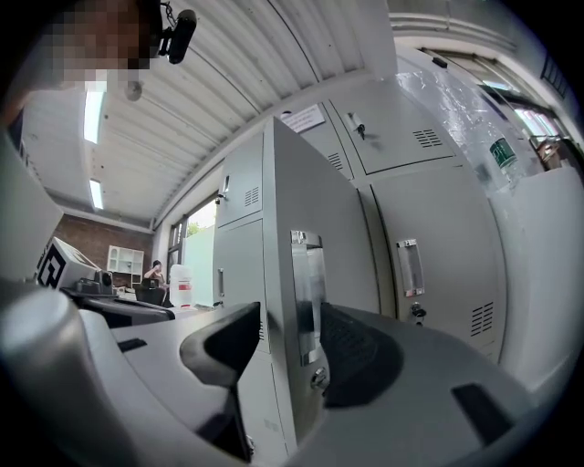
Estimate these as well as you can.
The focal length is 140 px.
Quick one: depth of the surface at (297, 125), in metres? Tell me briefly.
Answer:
I'd estimate 0.452 meters.
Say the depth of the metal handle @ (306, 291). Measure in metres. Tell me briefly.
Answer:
Looks like 0.104 meters.
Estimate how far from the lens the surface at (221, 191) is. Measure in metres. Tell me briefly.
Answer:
Estimated at 0.601 meters.
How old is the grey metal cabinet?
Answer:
The age of the cabinet cannot be determined from the photo.
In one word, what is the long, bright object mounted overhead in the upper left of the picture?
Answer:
Light
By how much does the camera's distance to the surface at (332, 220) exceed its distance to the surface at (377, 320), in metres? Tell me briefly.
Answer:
By about 0.093 meters.
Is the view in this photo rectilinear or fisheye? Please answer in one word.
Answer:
Fisheye
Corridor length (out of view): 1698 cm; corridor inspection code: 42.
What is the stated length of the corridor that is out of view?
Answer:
1698 cm
